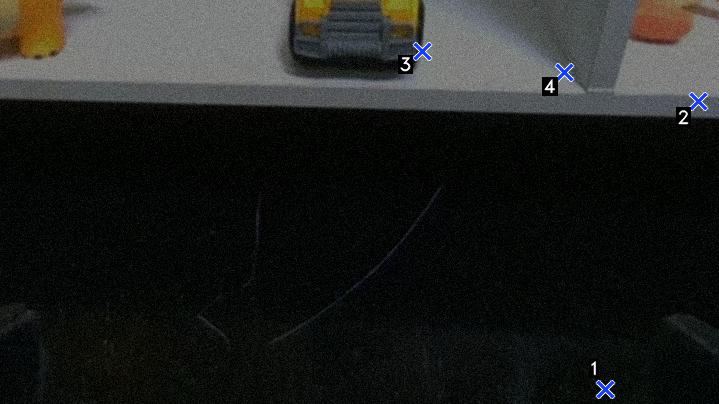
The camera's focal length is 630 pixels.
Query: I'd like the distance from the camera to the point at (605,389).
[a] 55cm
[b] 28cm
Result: b
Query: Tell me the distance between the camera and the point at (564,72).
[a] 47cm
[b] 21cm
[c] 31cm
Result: c
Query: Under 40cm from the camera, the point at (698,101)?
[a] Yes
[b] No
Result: a
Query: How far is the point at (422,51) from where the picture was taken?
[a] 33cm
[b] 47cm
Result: a
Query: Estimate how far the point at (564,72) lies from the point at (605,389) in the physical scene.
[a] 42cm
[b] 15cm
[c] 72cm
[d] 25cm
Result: b
